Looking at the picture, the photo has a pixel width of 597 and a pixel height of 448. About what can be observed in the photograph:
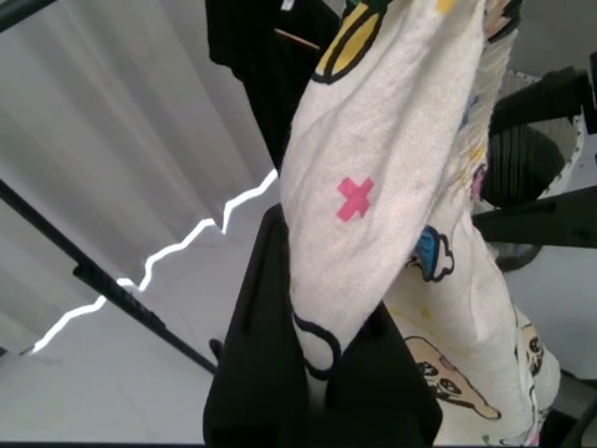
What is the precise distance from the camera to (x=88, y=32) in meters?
1.107

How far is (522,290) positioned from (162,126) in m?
1.264

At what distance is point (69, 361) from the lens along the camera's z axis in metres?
1.489

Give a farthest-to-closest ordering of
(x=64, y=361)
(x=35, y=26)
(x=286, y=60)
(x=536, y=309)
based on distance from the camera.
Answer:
(x=64, y=361) > (x=536, y=309) > (x=35, y=26) > (x=286, y=60)

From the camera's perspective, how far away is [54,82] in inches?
44.67

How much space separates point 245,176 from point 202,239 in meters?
0.335

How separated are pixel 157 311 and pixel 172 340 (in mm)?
667

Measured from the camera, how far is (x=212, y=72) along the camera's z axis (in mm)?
1381

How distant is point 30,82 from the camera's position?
3.607 feet

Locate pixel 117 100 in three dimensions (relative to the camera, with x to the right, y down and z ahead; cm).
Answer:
(-58.6, -40.1, 126.0)

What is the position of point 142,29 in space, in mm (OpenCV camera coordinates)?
(-471, -588, 1179)

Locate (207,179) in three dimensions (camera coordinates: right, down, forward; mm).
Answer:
(-376, -180, 1636)

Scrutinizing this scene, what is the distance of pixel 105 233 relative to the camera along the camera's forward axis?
4.937ft

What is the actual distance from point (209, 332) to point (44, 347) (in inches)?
29.24

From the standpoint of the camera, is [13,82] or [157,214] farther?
[157,214]

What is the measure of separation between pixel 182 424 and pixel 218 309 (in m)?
0.404

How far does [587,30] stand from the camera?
1.543 meters

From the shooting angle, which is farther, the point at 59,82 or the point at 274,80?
the point at 59,82

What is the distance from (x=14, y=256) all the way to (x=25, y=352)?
1.549 ft

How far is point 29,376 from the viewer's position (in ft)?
4.879

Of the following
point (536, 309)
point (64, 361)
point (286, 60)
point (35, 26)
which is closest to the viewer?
point (286, 60)

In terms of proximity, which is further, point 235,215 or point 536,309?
point 235,215

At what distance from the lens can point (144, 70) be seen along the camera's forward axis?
1.257m
